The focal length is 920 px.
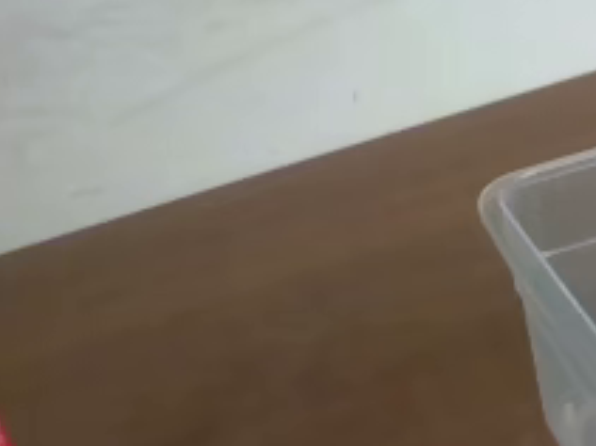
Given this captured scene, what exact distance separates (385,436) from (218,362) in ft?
0.354

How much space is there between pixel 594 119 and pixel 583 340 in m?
0.368

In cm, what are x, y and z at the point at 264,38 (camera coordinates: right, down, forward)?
(-2.2, -12.0, 60.7)

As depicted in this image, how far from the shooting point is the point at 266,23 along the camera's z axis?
0.603m

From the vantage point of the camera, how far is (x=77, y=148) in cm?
61.4

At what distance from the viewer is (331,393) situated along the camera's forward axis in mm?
404

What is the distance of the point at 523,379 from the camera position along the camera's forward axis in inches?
14.95

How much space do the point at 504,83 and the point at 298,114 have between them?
0.146 m

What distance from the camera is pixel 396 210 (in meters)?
0.543

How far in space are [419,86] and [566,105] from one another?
0.099m

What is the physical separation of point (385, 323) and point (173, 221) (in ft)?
0.696

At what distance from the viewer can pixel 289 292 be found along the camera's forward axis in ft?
1.610

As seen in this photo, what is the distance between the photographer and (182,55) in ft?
1.974

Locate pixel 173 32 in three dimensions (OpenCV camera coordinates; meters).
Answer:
(-0.079, -0.121, 0.595)

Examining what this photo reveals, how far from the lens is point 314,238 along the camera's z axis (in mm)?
536

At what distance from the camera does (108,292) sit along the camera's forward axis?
543mm

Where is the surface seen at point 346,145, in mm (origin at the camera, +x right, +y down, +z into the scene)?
(34, -53, 646)
